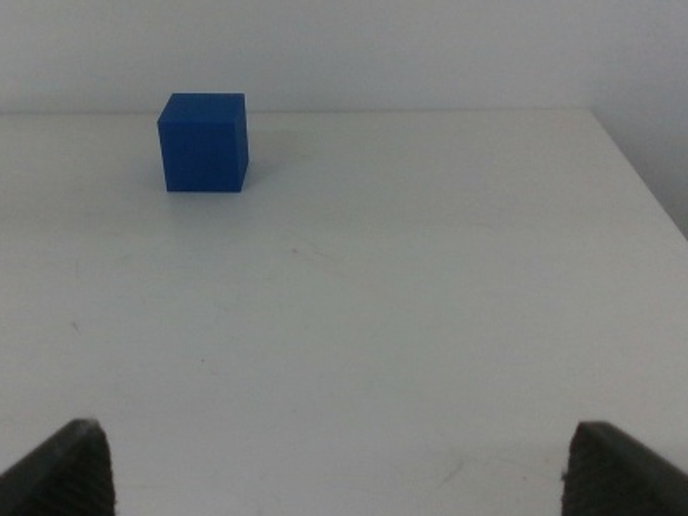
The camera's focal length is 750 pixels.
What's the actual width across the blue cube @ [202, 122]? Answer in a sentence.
The breadth of the blue cube @ [202, 122] is about 5.6cm.
